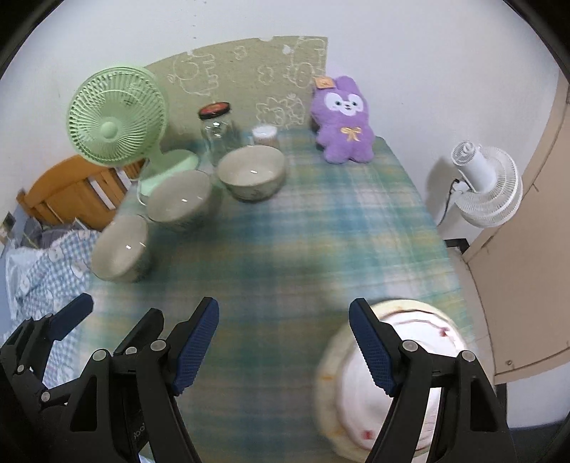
depth reading for the spot at 389,156 - 19.0 inches
the spot at 214,384 range from camera - 9.1 inches
the spot at 312,332–the spot at 428,222 distance - 12.0 inches
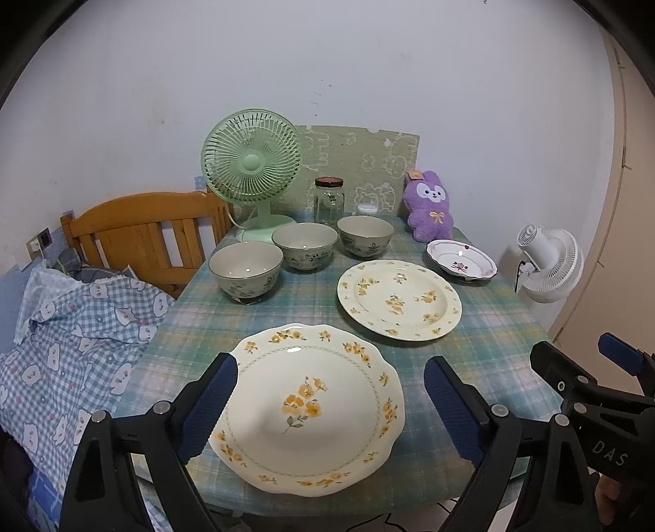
depth reading for the spot at 195,227 - 29.2 inches
the spot at 246,274 range from camera - 17.0 inches
the spot at 308,198–the spot at 365,305 distance - 18.2 inches
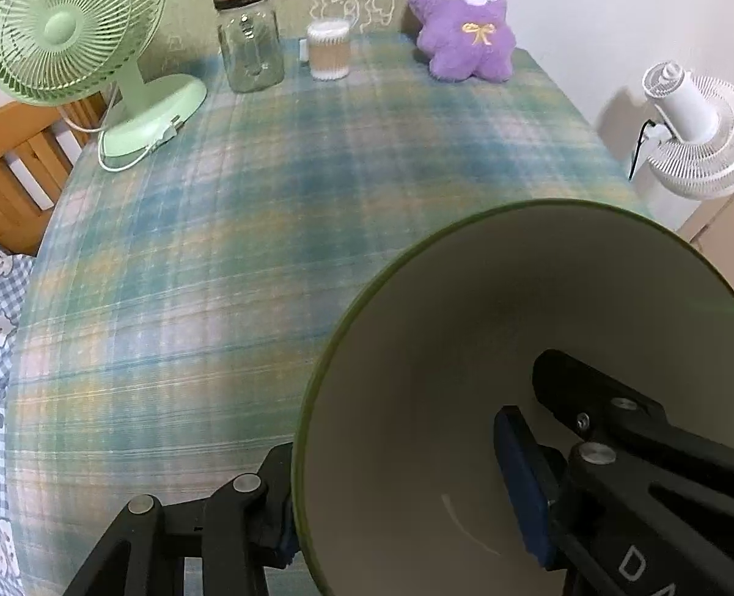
depth reading for the spot at 212,345 - 10.4 inches
the spot at 563,168 range from camera - 13.8 inches
the spot at 682,333–the spot at 237,516 distance - 5.0 inches
